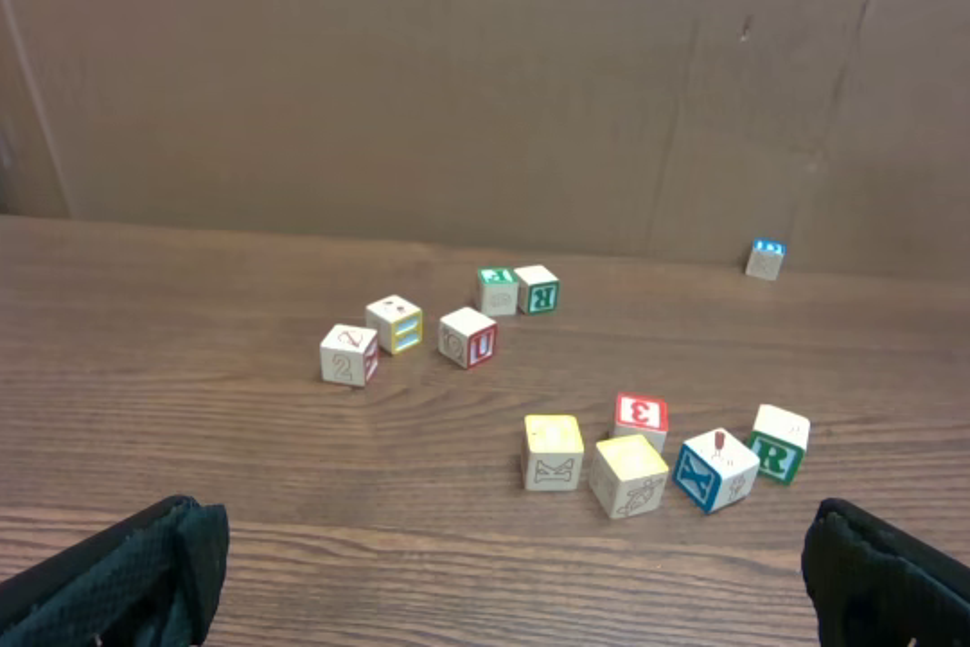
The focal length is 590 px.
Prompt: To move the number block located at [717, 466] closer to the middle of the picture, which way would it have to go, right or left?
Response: left

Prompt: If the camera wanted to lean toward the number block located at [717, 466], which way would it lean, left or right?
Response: right

